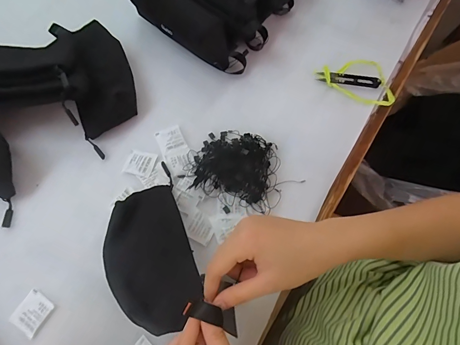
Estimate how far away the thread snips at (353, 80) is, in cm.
53.3
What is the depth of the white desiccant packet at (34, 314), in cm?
38.5
